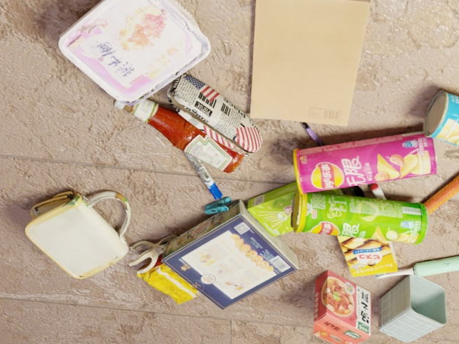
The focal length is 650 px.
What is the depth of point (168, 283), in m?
1.26
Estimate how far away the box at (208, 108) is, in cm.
96.6
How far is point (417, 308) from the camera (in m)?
1.23
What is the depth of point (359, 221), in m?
1.03
